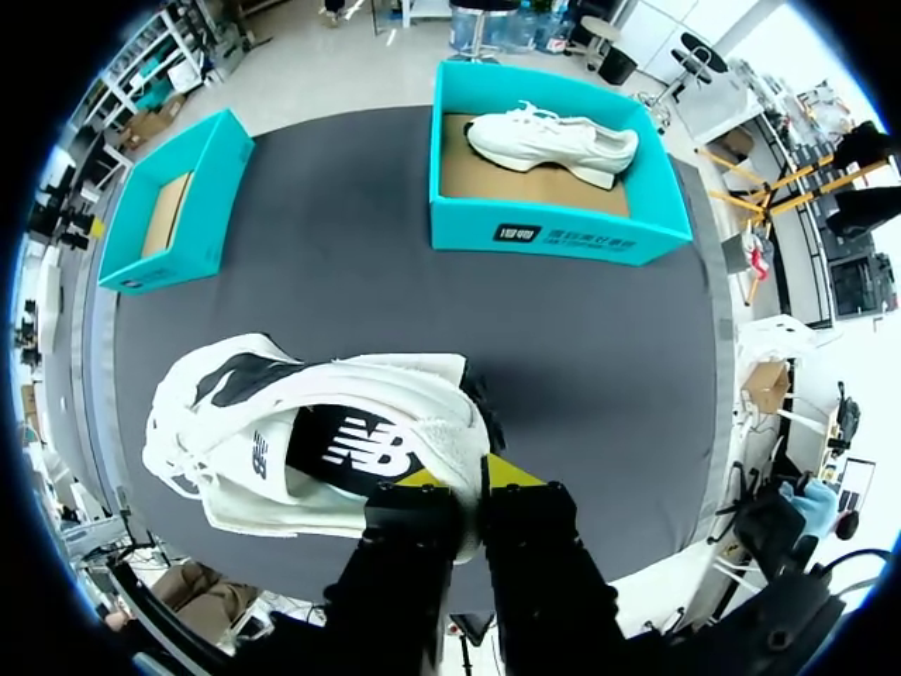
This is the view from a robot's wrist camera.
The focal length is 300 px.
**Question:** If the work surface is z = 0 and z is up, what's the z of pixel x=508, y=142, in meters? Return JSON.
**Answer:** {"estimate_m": 0.062}

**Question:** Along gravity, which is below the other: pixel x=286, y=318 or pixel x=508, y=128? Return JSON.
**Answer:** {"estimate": "pixel x=286, y=318"}

